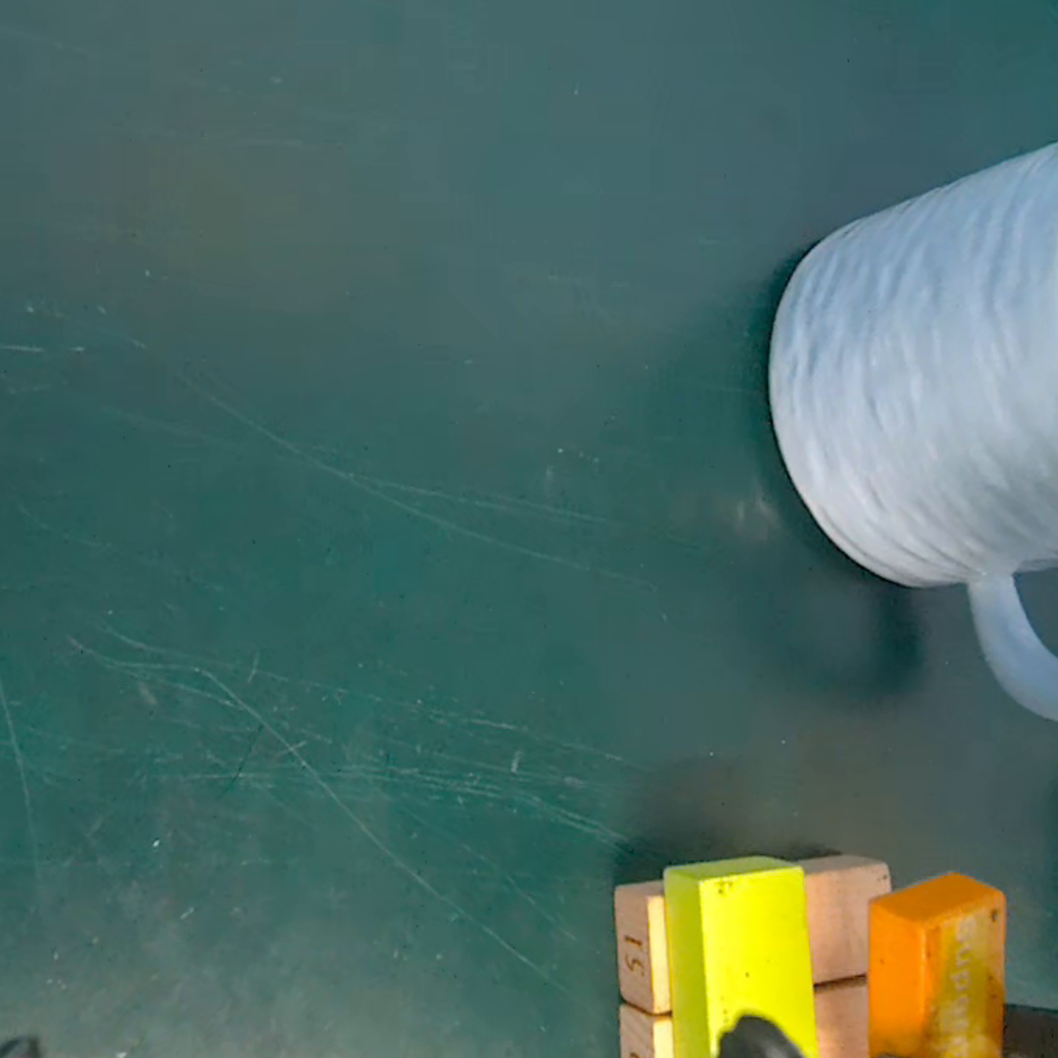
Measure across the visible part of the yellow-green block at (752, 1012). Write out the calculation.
Real size: about 3.2 cm
Edge pixels: (675, 1017), (813, 1009)
Size in pixels = sqrt((813 - 675)^2 + (1017 - 1009)^2) = 138 px
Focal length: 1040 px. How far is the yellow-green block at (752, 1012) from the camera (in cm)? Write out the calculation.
Depth = focal length * real size / size in pixels = 1040 * 3.2 / 138 = 24.1 cm
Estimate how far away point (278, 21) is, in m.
0.254
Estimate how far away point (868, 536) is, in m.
0.281
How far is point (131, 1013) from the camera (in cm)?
21.3
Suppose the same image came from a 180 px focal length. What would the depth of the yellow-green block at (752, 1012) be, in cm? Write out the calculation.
Depth = focal length * real size / size in pixels = 180 * 3.2 / 138 = 4.2 cm
